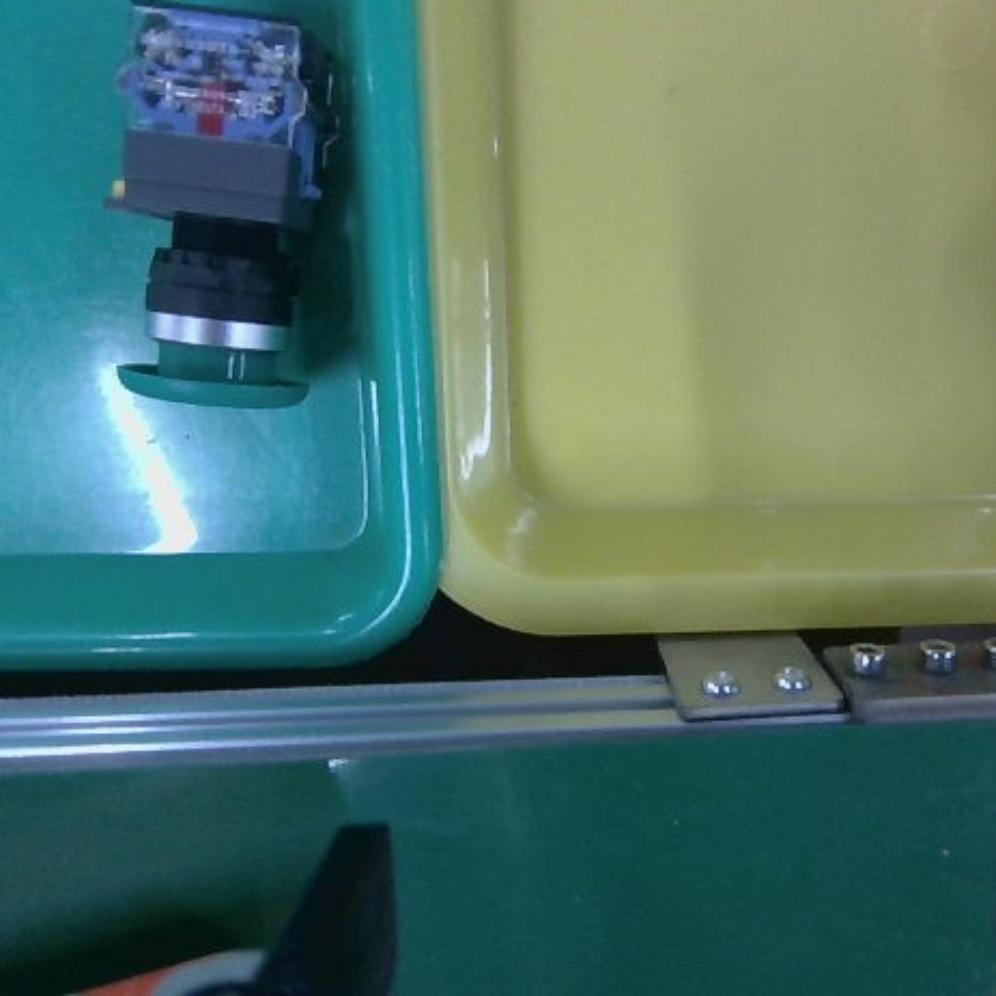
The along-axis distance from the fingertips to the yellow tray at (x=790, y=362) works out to 9.7 centimetres.
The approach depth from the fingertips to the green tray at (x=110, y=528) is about 8.7 centimetres.
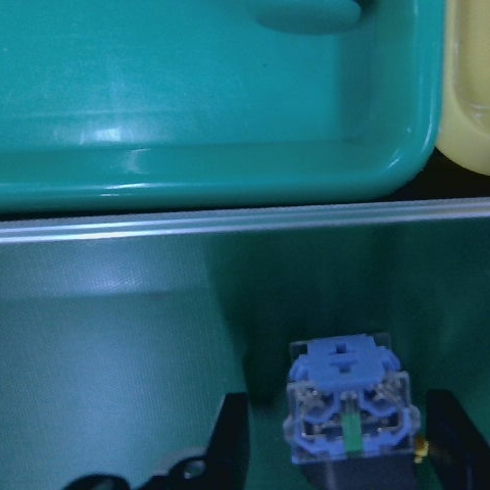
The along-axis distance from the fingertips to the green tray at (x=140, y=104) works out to 4.0 centimetres.
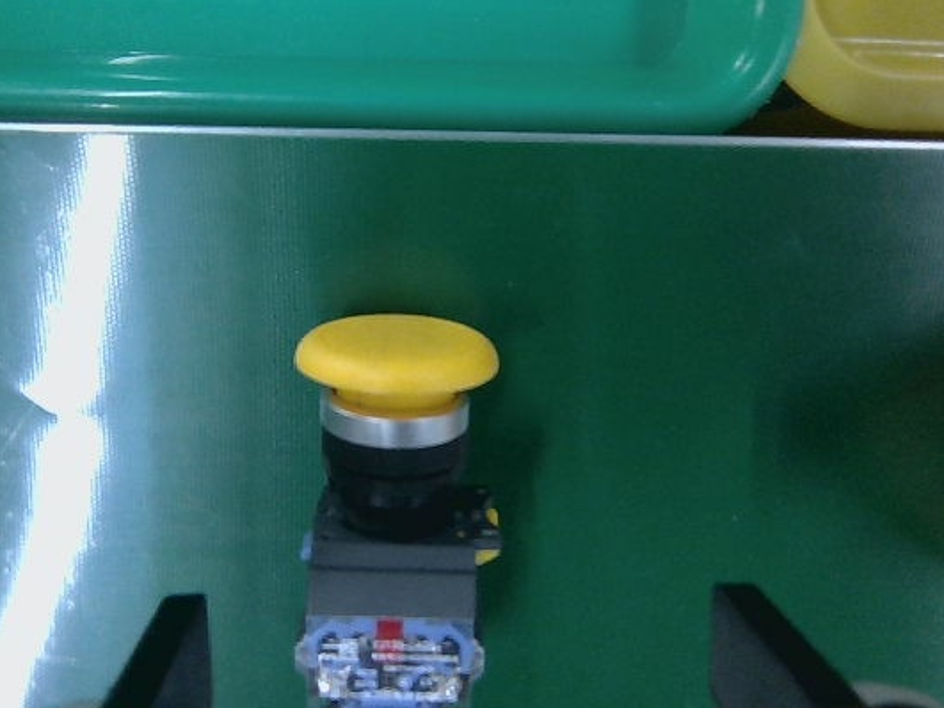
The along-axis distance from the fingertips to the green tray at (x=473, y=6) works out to 7.8 centimetres.
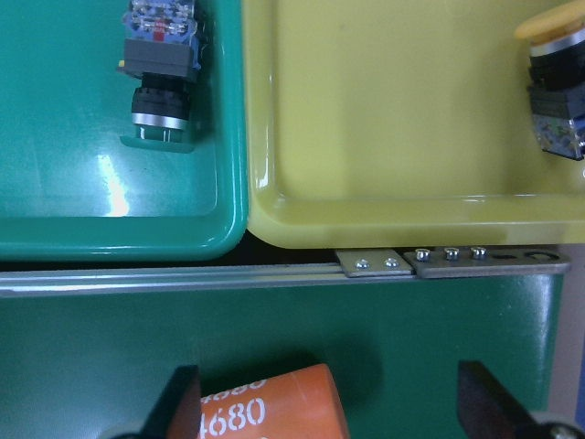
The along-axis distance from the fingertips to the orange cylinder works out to 3.1 centimetres.
